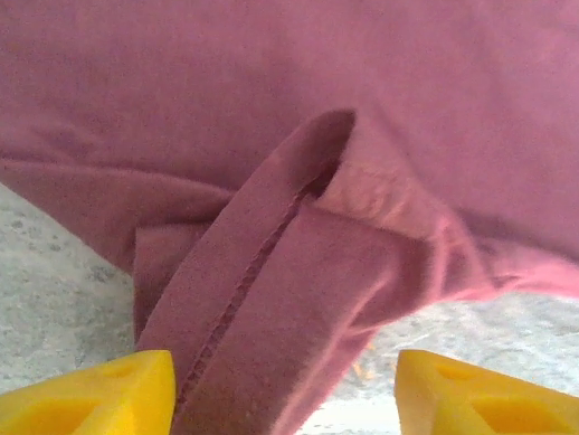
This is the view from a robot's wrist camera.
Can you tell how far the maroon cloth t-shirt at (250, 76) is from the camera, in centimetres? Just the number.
14
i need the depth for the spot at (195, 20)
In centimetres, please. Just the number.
13
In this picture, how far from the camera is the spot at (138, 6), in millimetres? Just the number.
130
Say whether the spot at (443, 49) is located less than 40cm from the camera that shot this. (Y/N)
Y
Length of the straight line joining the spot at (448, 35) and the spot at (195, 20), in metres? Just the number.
0.09
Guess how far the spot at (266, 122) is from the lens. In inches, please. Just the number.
6
